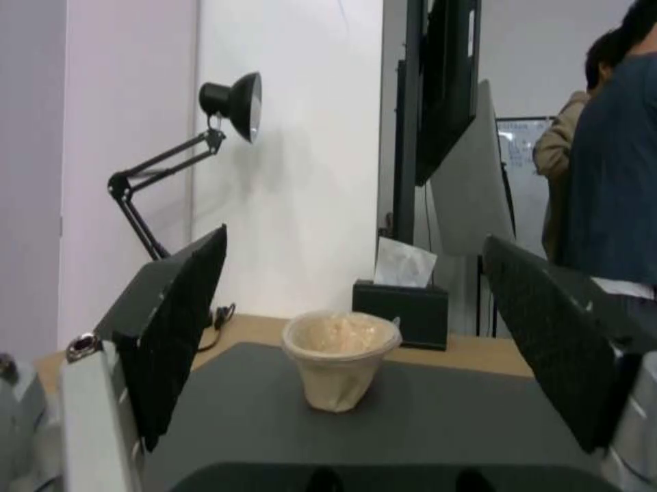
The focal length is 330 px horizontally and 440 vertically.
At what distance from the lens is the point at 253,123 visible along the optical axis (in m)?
0.777

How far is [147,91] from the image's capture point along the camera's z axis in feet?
3.141

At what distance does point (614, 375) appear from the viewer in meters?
0.080

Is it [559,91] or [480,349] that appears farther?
[559,91]

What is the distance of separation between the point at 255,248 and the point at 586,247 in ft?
3.836

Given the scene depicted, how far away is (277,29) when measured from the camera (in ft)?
3.035

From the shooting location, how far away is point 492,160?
1667 mm

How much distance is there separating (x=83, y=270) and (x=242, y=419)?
0.895 meters

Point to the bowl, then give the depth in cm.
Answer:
[340, 357], 36.5 cm

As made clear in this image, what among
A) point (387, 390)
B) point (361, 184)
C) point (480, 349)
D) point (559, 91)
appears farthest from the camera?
point (559, 91)

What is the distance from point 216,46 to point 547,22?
293.0 cm

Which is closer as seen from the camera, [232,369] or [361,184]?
[232,369]

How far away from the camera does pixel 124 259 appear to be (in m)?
0.976

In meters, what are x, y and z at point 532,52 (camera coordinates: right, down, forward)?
(1.704, -1.231, 2.749)

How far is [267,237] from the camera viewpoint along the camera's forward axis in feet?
3.083

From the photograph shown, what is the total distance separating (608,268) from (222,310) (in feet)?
4.114

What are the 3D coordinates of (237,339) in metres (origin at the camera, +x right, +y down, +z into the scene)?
(-0.189, 0.141, 0.700)

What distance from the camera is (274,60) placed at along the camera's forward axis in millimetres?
929
